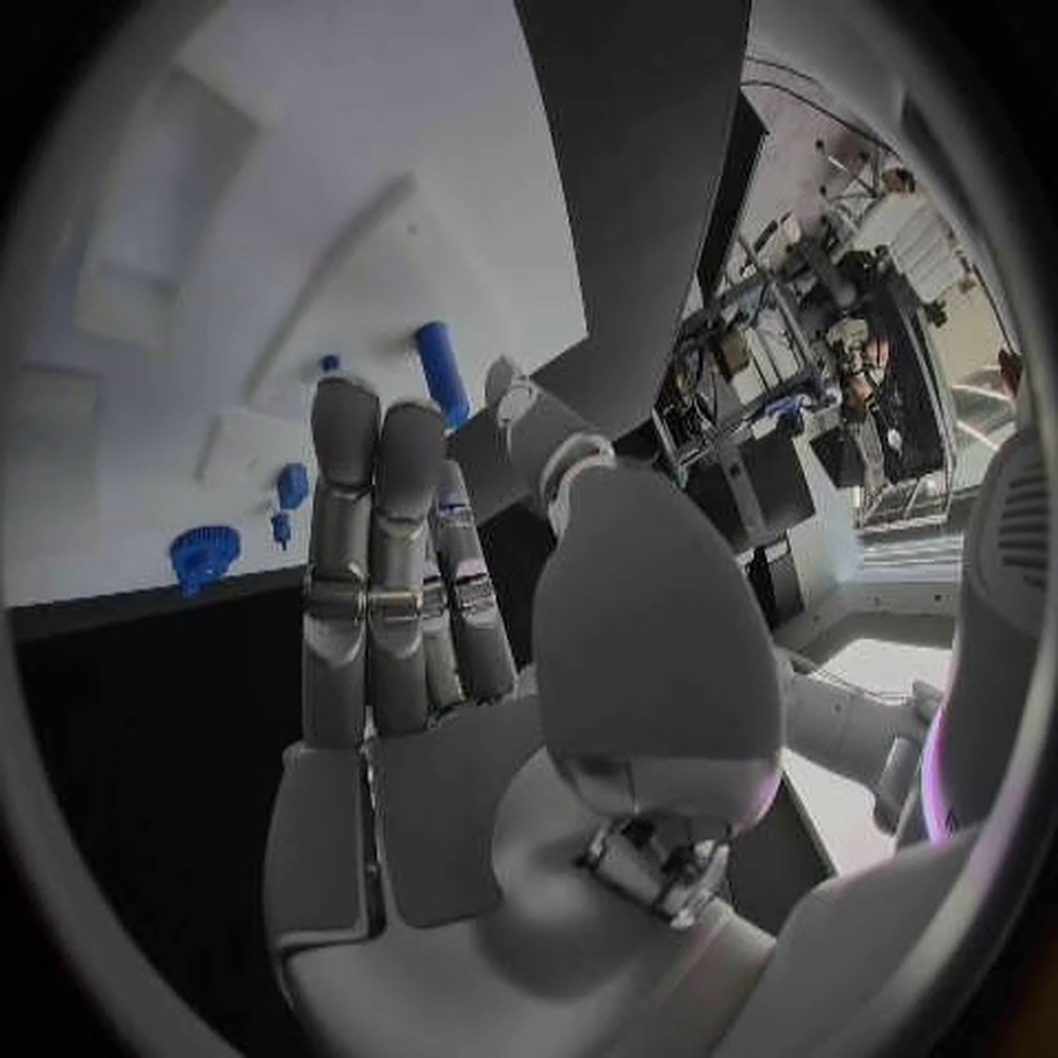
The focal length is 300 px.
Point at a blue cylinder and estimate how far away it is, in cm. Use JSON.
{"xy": [430, 340], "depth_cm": 12.6}
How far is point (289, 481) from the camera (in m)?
0.150
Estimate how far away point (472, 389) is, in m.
0.204
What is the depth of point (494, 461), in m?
0.376
